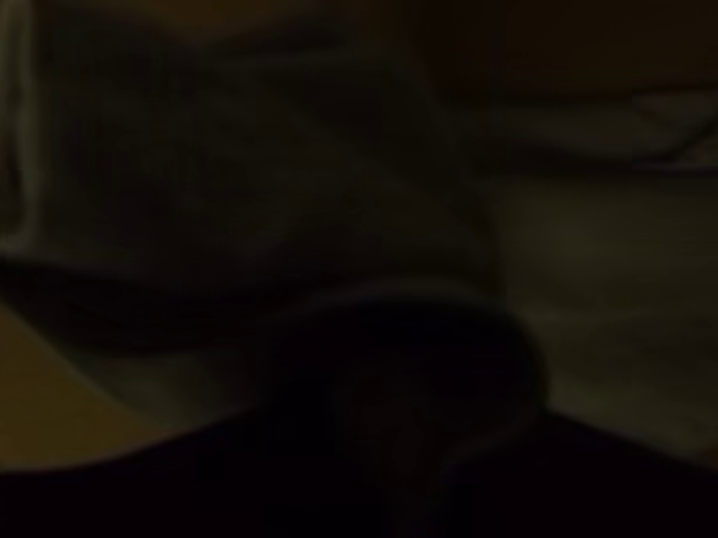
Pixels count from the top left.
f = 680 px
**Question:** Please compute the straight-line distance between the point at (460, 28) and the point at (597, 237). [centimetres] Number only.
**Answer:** 11.8

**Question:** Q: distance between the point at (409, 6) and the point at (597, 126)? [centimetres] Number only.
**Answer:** 10.4

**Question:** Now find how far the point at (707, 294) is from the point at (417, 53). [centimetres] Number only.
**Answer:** 16.8

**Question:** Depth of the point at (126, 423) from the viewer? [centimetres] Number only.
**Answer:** 29.4

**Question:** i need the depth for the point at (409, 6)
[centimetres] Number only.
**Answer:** 29.6

